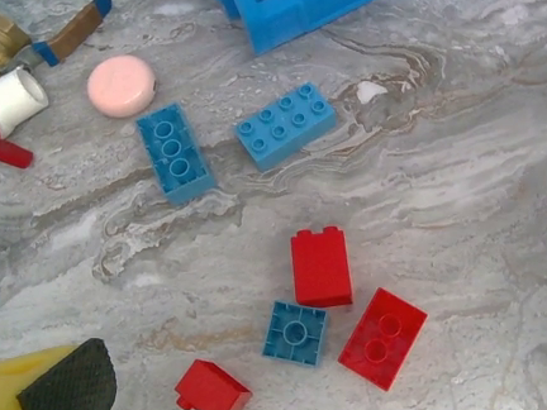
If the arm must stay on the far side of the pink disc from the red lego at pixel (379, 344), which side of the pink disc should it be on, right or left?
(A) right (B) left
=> (B)
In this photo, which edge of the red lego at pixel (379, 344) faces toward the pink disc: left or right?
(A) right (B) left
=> (B)
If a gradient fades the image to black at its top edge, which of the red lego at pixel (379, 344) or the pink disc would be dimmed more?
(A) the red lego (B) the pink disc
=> (B)
